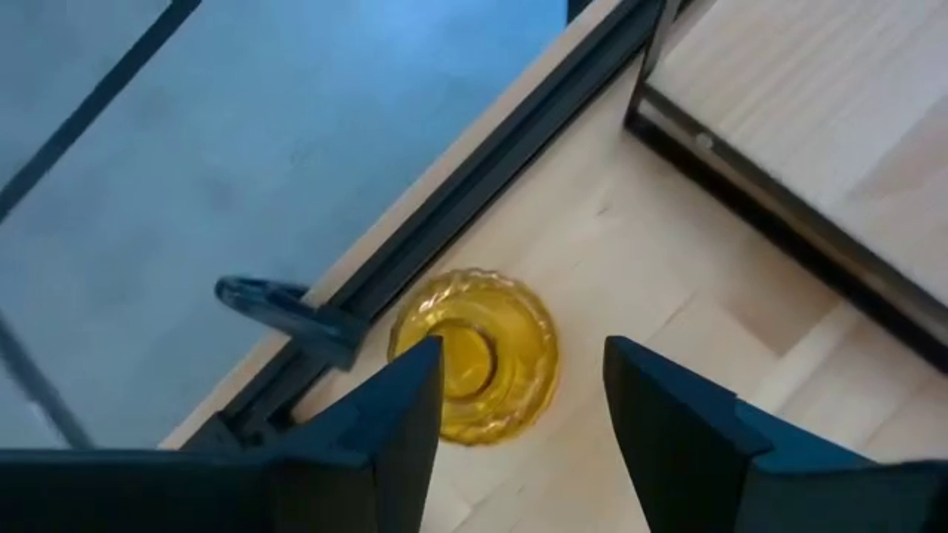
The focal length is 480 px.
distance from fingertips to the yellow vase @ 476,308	3.7 cm
